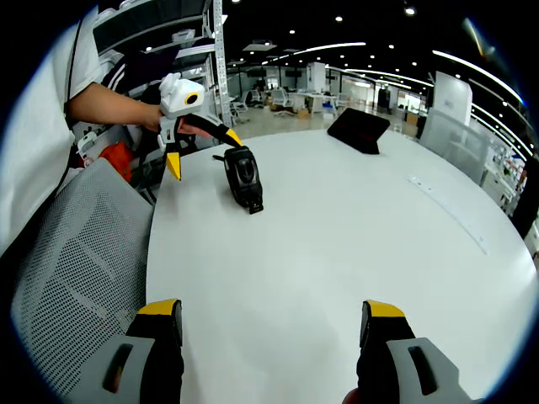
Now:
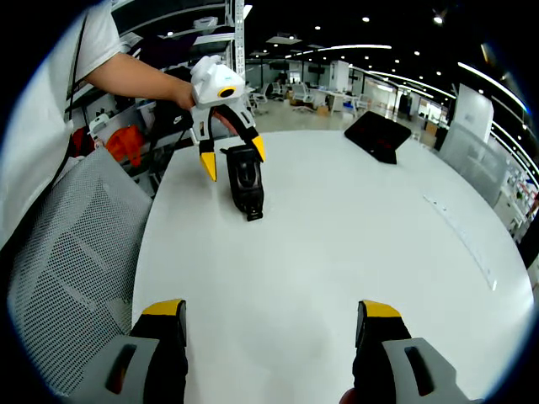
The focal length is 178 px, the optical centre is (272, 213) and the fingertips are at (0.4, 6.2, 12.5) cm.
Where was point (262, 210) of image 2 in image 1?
[262, 202]
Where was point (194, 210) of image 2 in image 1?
[196, 209]
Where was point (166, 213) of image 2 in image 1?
[169, 217]
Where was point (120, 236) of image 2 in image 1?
[125, 244]
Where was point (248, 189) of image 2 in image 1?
[247, 185]
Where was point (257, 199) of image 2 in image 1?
[256, 194]
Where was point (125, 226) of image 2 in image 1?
[130, 234]
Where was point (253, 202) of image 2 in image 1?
[253, 196]
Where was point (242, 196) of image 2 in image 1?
[243, 192]
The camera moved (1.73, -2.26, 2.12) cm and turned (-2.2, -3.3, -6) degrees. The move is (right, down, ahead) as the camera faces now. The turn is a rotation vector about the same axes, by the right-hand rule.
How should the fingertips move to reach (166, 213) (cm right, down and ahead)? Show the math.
Match in image 1: (169, 217)
Lens distortion: too large to triangulate
Depth ≈ 27.0 cm
Right of the camera ≈ -18.3 cm
Down from the camera ≈ 0.0 cm
From the fingertips = (right, down, depth) - fingertips = (-18.3, 0.0, 27.0) - (0.4, 6.2, 12.5) = (-18.7, -6.2, 14.5) cm
Between the fingers? no
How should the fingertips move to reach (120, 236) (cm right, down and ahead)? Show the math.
Match in image 1: (125, 244)
Lens distortion: too large to triangulate
Depth ≈ 20.2 cm
Right of the camera ≈ -23.9 cm
Down from the camera ≈ 3.6 cm
From the fingertips = (right, down, depth) - fingertips = (-23.9, 3.6, 20.2) - (0.4, 6.2, 12.5) = (-24.3, -2.6, 7.7) cm
Between the fingers? no
